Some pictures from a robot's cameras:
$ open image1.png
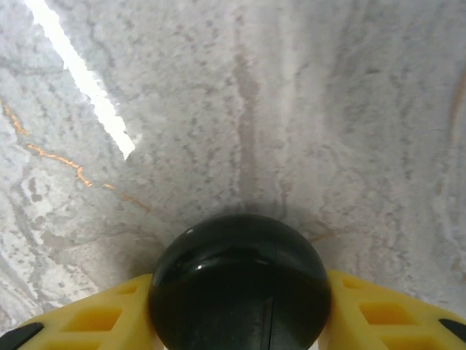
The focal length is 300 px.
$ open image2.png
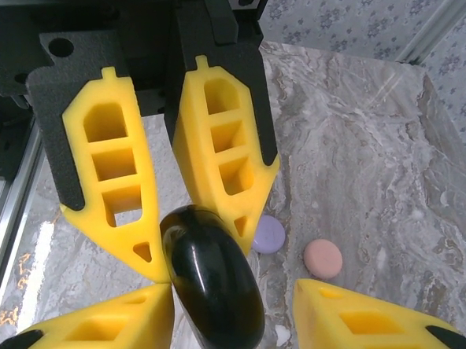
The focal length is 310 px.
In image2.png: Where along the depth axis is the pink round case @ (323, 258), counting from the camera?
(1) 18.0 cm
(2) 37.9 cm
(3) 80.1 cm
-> 2
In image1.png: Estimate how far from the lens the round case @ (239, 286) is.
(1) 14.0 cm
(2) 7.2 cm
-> 2
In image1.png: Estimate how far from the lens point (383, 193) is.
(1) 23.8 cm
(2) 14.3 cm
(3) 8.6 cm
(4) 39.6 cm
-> 3
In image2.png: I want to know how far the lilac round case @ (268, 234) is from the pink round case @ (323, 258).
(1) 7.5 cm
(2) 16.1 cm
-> 1
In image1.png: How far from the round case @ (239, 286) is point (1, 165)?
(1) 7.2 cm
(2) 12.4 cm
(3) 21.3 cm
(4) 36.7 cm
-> 1
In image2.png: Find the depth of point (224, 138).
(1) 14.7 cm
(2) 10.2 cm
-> 2
